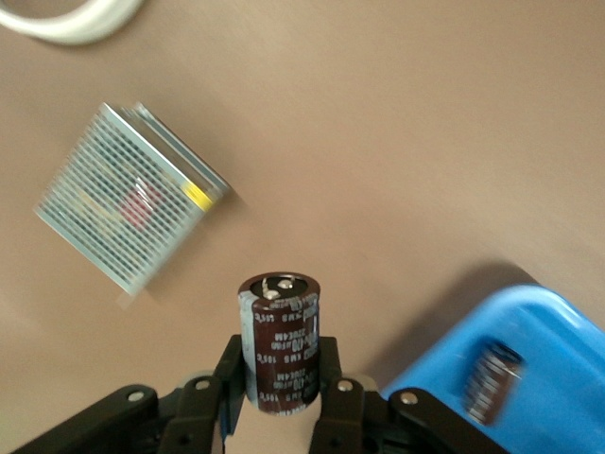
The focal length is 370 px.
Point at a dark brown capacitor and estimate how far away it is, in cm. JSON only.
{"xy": [280, 335], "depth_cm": 12.7}
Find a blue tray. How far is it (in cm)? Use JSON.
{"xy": [558, 331], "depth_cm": 29.5}
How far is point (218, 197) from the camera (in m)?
0.30
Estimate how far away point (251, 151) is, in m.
0.29
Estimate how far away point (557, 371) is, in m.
0.31
